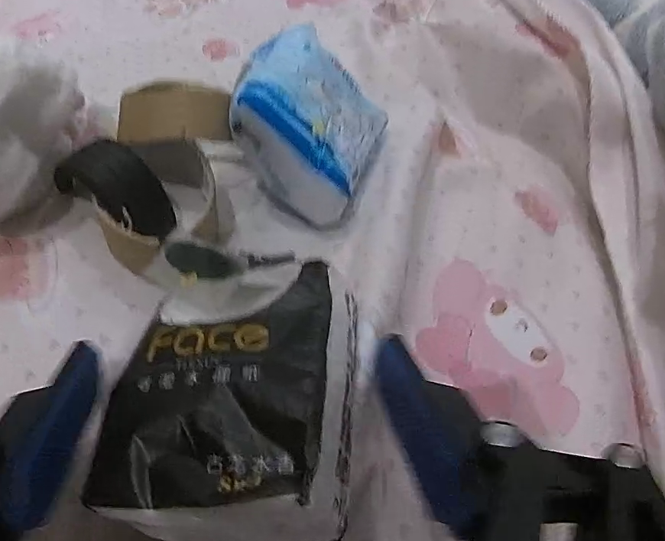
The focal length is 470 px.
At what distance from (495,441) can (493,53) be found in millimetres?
213

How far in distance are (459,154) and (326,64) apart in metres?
0.078

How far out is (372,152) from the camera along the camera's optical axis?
184mm

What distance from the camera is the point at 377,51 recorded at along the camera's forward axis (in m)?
0.240

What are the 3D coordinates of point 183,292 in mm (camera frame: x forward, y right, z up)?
(116, -38, -6)

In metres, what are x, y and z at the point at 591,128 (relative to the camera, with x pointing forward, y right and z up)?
(0.180, 0.118, 0.057)

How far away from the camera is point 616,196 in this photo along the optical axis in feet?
0.571

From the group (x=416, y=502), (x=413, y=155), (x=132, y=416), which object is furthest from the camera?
(x=413, y=155)

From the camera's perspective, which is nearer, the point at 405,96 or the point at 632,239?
the point at 632,239

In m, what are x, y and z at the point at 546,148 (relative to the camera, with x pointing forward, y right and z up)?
(0.213, 0.110, 0.057)

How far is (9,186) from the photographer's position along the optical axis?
4.94 inches

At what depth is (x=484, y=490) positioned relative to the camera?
72mm

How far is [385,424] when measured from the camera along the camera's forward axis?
12.4 centimetres

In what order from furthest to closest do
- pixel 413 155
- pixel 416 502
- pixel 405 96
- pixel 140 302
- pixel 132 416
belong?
1. pixel 405 96
2. pixel 413 155
3. pixel 140 302
4. pixel 416 502
5. pixel 132 416

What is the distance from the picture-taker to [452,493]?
0.074 metres

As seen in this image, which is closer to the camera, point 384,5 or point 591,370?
point 591,370

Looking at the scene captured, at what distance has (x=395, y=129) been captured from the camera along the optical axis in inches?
7.88

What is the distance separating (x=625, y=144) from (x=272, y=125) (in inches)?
6.04

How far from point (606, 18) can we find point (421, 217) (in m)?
0.165

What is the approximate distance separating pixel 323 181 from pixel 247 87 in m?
0.039

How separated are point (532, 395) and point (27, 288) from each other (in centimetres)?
16.7

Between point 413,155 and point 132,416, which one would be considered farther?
point 413,155

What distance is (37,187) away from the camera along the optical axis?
140mm
